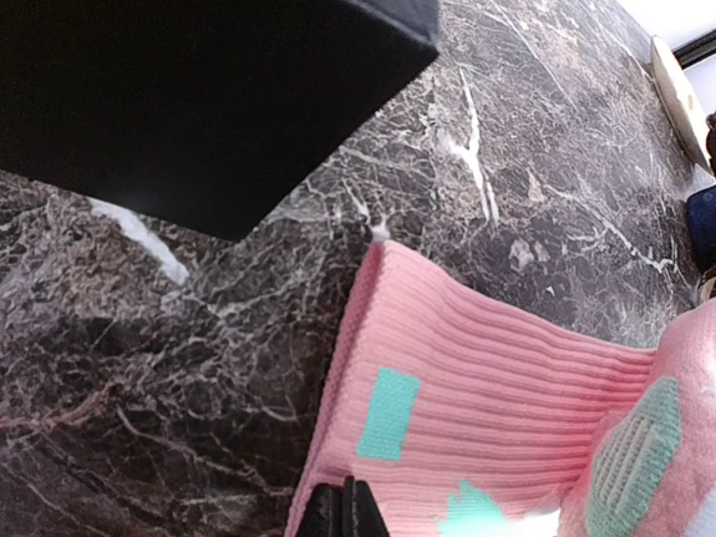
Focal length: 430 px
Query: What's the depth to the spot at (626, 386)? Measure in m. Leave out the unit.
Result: 0.158
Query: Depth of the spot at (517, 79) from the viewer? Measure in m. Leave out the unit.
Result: 0.196
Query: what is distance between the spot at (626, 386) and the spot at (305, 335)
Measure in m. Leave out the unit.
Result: 0.145
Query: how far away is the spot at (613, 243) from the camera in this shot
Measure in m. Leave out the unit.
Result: 0.210
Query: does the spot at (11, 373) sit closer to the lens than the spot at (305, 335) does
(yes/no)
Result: Yes.
